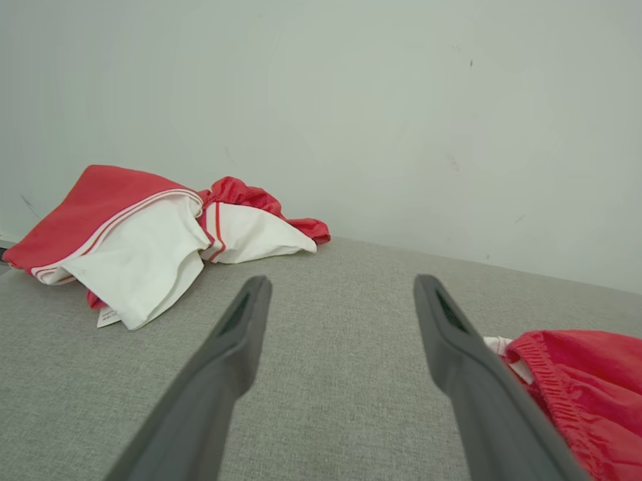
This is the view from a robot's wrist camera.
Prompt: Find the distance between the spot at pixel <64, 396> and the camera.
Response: Depth: 8.1 inches.

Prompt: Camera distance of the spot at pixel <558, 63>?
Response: The spot at pixel <558, 63> sits about 20.6 inches away.

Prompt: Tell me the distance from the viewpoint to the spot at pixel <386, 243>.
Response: Roughly 26.7 inches.

